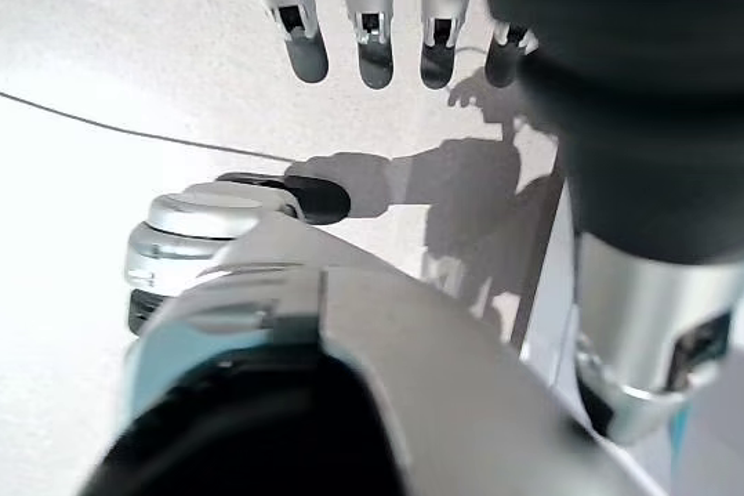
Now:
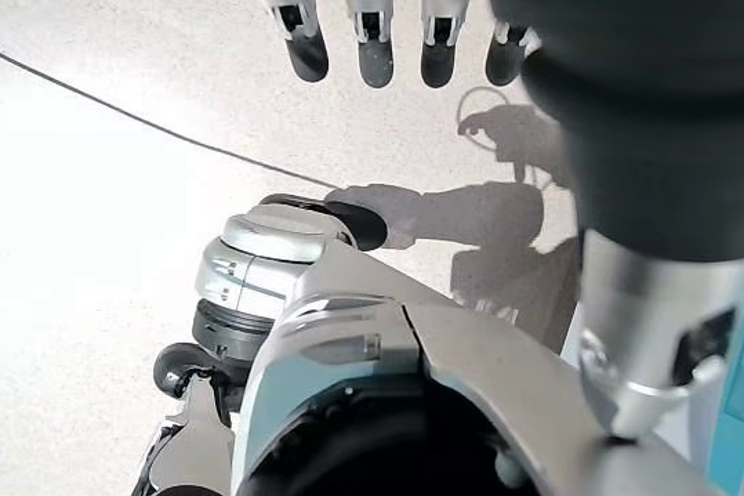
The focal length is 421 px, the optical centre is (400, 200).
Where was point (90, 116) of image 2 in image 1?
[19, 108]
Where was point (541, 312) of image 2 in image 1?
[516, 266]
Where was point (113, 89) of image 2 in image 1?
[40, 76]
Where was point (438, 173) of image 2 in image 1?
[401, 137]
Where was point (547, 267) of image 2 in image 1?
[518, 221]
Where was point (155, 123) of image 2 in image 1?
[91, 110]
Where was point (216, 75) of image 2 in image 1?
[150, 52]
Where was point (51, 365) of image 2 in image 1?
[18, 369]
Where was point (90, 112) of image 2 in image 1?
[18, 104]
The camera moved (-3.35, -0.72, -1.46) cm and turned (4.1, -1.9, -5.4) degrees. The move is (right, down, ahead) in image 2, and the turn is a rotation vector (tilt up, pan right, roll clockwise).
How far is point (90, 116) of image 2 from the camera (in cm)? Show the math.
Same point in image 1: (19, 108)
Lens distortion: small
Without the rotation = (19, 108) rotated by (-4.1, 1.9, 5.4) degrees = (58, 108)
Disparity in x = 58 - 90 = -32 px
Pixels from centre = 58 - 400 = -342 px
Depth = (focal length * move right - pixels from centre * move ahead) / disparity = (421 * (-3.35) - (-342) * (-1.46)) / (-32) = (-1410.35 - 499.32) / (-32) = -1909.67 / (-32) = 59.7 cm
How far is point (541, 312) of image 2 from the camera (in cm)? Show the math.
Same point in image 1: (516, 266)
Lens distortion: small
Without the rotation = (516, 266) rotated by (-4.1, 1.9, 5.4) degrees = (525, 310)
Disparity in x = 525 - 541 = -16 px
Pixels from centre = 525 - 400 = 125 px
Depth = (focal length * move right - pixels from centre * move ahead) / disparity = (421 * (-3.35) - 125 * (-1.46)) / (-16) = (-1410.35 - (-182.5)) / (-16) = -1227.85 / (-16) = 76.7 cm
